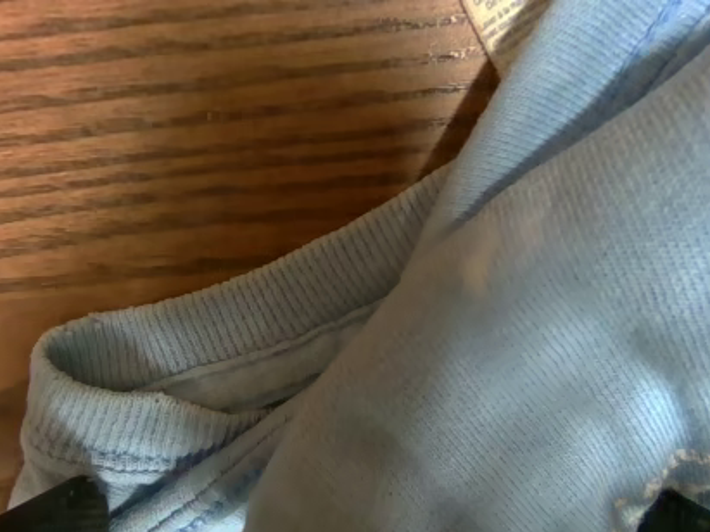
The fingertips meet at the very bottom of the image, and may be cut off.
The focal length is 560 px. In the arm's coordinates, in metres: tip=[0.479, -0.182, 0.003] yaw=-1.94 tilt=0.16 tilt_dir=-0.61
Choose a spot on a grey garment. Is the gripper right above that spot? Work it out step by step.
Grey garment: pixel (612, 322)
Where the gripper would land: (369, 511)
Error right in the image ≈ 0.034 m
Error up in the image ≈ 0.036 m
Image right, in the arm's axes = (cos(yaw), sin(yaw)) = (cos(-1.94), sin(-1.94)) = (-0.361, -0.933)
Image up, in the arm's axes = (-sin(yaw), cos(yaw)) = (0.933, -0.361)
Move = error right × image right + error up × image up = 0.034 × (-0.361, -0.933) + 0.036 × (0.933, -0.361) = (0.021, -0.045) m
Goal = tip + move = (0.479, -0.182) + (0.021, -0.045) = (0.500, -0.227) m
Distance to move = √(0.021² + (-0.045)²) = 0.050 m
Lined up (within 0.02 m)? 0.050 ≥ 0.02, so no
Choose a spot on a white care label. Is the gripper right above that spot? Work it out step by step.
White care label: pixel (494, 25)
Where the gripper would land: (369, 511)
Error right in the image ≈ 0.018 m
Error up in the image ≈ 0.076 m
Image right, in the arm's axes = (cos(yaw), sin(yaw)) = (cos(-1.94), sin(-1.94)) = (-0.361, -0.933)
Image up, in the arm's axes = (-sin(yaw), cos(yaw)) = (0.933, -0.361)
Move = error right × image right + error up × image up = 0.018 × (-0.361, -0.933) + 0.076 × (0.933, -0.361) = (0.064, -0.044) m
Goal = tip + move = (0.479, -0.182) + (0.064, -0.044) = (0.543, -0.226) m
Distance to move = √(0.064² + (-0.044)²) = 0.078 m
Lined up (within 0.02 m)? 0.078 ≥ 0.02, so no
